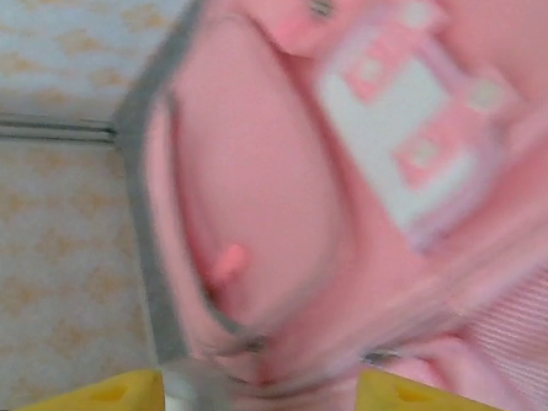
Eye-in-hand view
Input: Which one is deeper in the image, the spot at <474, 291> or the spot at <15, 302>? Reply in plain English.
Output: Seen from the camera, of the spot at <15, 302> and the spot at <474, 291> the further one is the spot at <15, 302>.
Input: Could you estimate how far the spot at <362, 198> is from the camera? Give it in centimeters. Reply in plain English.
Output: From the viewpoint of this photo, the spot at <362, 198> is 24.1 centimeters away.
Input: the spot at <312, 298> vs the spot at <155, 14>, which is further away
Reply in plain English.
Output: Out of the spot at <312, 298> and the spot at <155, 14>, the one further from the camera is the spot at <155, 14>.
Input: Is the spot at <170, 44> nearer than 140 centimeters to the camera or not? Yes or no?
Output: yes
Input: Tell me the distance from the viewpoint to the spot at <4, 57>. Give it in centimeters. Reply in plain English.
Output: In this image, the depth of the spot at <4, 57> is roughly 60.0 centimeters.
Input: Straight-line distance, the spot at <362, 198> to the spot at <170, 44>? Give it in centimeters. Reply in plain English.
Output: The straight-line distance between the spot at <362, 198> and the spot at <170, 44> is 45.7 centimeters.
